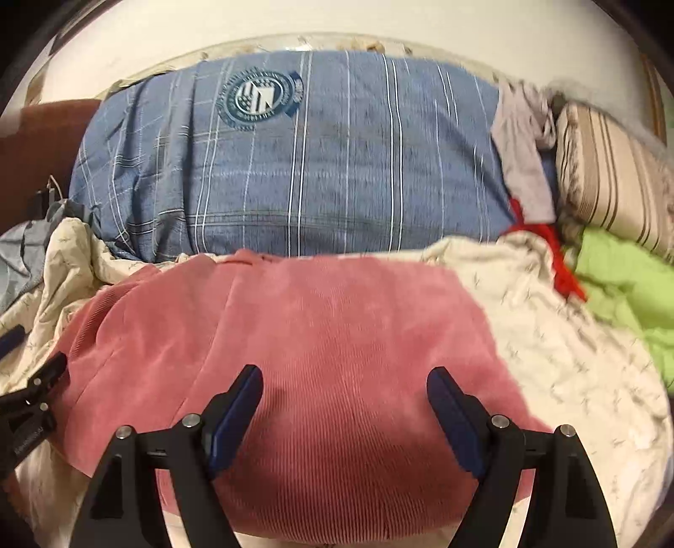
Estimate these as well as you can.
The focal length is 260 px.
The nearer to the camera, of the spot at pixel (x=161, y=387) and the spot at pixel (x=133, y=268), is the spot at pixel (x=161, y=387).
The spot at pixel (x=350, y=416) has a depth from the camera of 4.8 in.
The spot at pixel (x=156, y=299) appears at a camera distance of 6.9 in.
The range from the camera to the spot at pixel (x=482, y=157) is 14.3 in.
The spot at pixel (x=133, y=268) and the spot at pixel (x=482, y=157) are 23.8 in apart.
